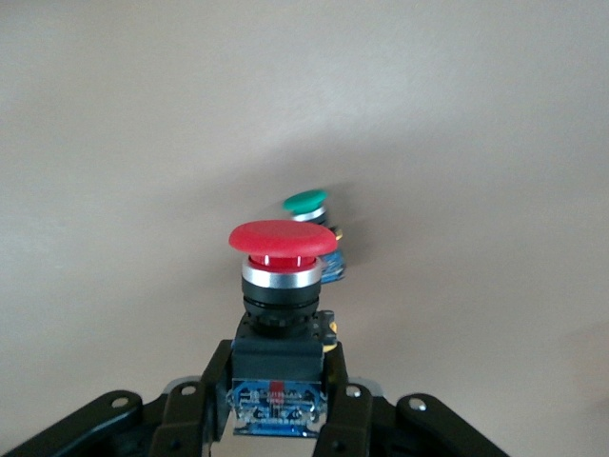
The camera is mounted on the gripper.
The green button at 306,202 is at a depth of 30 cm.
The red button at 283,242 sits 13 cm from the camera.
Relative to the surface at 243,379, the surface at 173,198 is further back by 20 cm.
